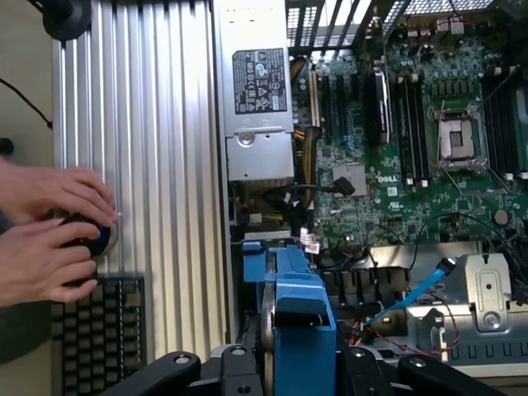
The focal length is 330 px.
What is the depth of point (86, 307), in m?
0.441
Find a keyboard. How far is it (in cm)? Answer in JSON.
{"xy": [100, 330], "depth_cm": 43.7}
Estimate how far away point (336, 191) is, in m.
0.378
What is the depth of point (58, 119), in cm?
49.5
